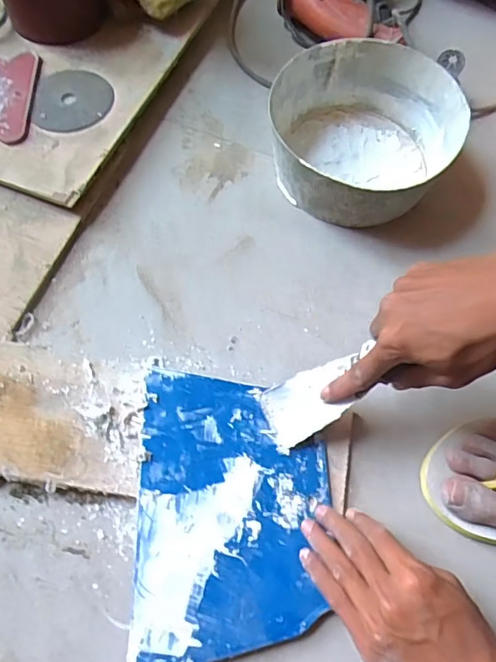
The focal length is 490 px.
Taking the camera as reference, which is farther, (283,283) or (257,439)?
(283,283)

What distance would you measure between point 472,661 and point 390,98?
1.710 feet

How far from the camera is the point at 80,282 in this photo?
0.47 metres

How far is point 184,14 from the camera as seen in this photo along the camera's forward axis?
573 millimetres

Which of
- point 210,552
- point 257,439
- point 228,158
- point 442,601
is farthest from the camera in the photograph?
point 228,158

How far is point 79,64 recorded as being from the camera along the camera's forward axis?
1.807ft

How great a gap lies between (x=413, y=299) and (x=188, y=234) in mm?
251

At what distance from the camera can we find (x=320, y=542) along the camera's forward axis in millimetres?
357

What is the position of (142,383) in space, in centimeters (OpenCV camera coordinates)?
(-8.9, 4.4, 41.1)

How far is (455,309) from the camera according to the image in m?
0.30

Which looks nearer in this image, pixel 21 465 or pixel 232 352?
pixel 21 465

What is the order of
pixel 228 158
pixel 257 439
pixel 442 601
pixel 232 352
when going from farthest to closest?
1. pixel 228 158
2. pixel 232 352
3. pixel 257 439
4. pixel 442 601

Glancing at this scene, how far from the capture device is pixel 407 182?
0.54m

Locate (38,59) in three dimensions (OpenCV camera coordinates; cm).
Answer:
(-23.5, -30.5, 55.1)

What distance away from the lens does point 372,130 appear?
555mm

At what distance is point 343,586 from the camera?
0.33 m

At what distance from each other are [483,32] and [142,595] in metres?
0.76

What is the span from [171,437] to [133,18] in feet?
1.60

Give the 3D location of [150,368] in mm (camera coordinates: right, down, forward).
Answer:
(-84, 32, 418)

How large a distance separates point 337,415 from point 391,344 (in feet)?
0.28

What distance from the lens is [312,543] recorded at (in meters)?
0.36

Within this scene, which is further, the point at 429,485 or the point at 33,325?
the point at 33,325

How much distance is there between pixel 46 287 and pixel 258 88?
0.34 meters
